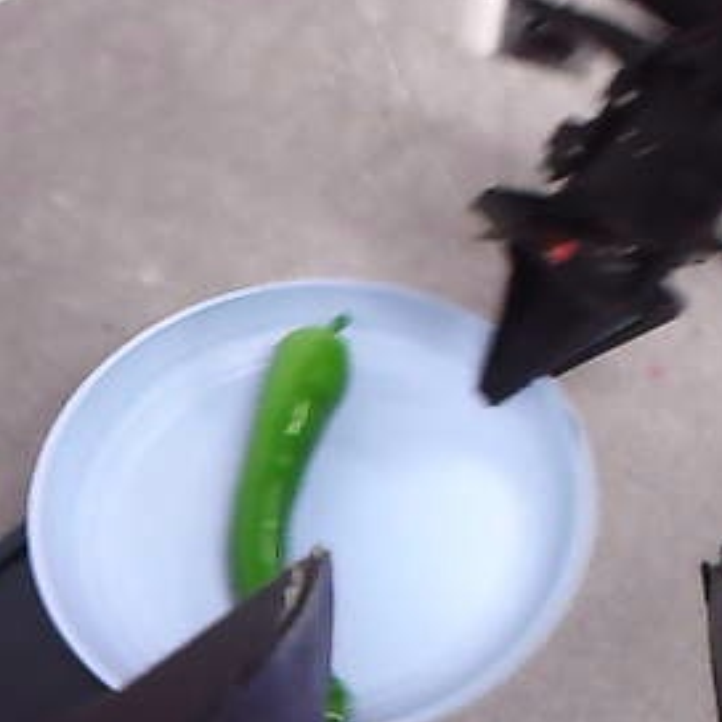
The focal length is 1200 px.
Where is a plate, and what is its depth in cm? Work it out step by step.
Location: (447, 503)
Edge pixels: (50, 431), (578, 573)
Apparent size = sqrt((578 - 50)^2 + (573 - 431)^2) = 547 px
True size: about 22.9 cm
Depth = focal length * true size / apparent size = 1200 * 22.9 / 547 = 50.2 cm
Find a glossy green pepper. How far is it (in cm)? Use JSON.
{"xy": [306, 378], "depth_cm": 53.2}
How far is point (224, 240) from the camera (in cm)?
65.7
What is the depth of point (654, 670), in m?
0.484
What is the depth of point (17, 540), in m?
0.510
